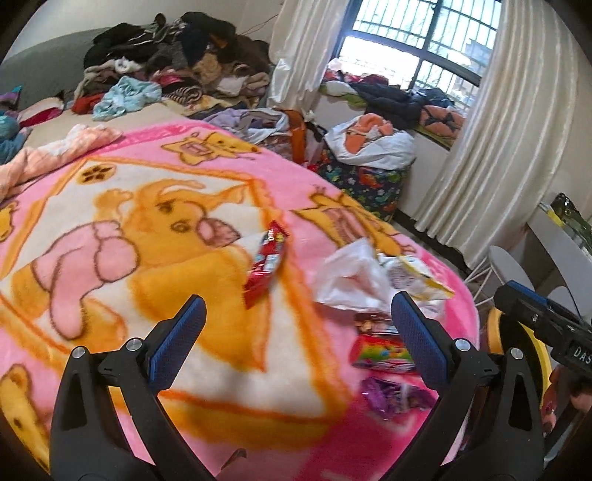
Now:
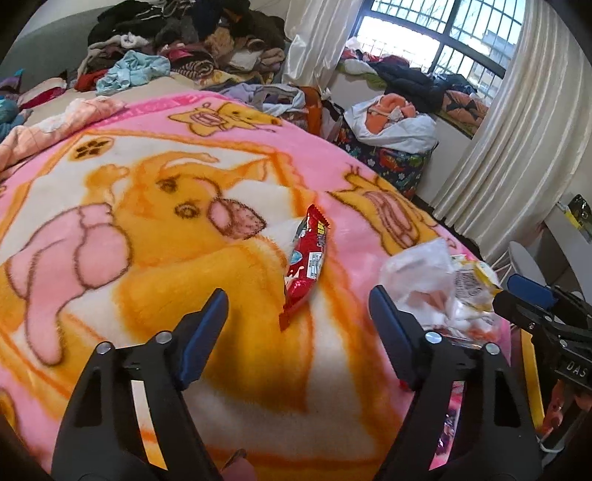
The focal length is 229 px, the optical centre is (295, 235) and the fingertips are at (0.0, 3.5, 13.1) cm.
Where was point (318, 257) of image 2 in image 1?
[275, 257]
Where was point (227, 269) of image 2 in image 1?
[209, 267]
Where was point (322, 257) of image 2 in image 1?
[278, 258]
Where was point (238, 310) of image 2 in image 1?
[215, 295]
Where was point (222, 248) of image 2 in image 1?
[205, 253]
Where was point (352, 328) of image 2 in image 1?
[303, 311]
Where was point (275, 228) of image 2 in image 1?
[246, 239]
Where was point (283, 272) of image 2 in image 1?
[249, 269]
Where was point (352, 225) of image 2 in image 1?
[310, 236]
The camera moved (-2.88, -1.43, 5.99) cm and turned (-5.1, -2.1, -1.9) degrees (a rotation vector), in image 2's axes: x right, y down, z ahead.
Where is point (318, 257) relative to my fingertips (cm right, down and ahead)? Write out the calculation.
Match in image 1: (275, 257)
Lens distortion: small
With the camera's turn undone = (275, 257) rotated by (5.1, 2.1, 1.9) degrees = (283, 236)
Shift in x = 283 − 318 = -35 px
Pixels from centre = 283 − 295 = -12 px
Depth = (focal length × move right − pixels from centre × move ahead) ÷ shift = (229 × (-2.88) − (-12) × 5.99) ÷ (-35) = (-659.52 − (-71.88)) ÷ (-35) = -587.64 ÷ (-35) = 16.8 cm
Right of the camera = (x − centre x) × depth ÷ focal length = (318 − 295) × 16.8 ÷ 229 = 1.7 cm
Down from the camera = (y − centre y) × depth ÷ focal length = (257 − 235) × 16.8 ÷ 229 = 1.6 cm
Offset = (right, down, depth) − fingertips = (1.7, 1.6, 16.8) − (0.0, 3.5, 13.1) = (1.7, -1.9, 3.7) cm
Between the fingers? no
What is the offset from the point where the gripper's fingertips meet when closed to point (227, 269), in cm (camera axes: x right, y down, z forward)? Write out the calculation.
Match in image 1: (209, 267)
Lens distortion: small
With the camera's turn undone = (209, 267) rotated by (5.1, 2.1, 1.9) degrees = (218, 243)
Shift in y = 243 − 269 = -26 px
Pixels from centre = 243 − 235 = 8 px
Depth = (focal length × move down − pixels from centre × move ahead) ÷ shift = (229 × (-1.43) − 8 × 5.99) ÷ (-26) = (-327.47 − 47.92) ÷ (-26) = -375.39 ÷ (-26) = 14.4 cm
Right of the camera ≈ -4.5 cm
Down from the camera ≈ 2.2 cm
Offset = (right, down, depth) − fingertips = (-4.5, 2.2, 14.4) − (0.0, 3.5, 13.1) = (-4.5, -1.3, 1.3) cm
Between the fingers? no
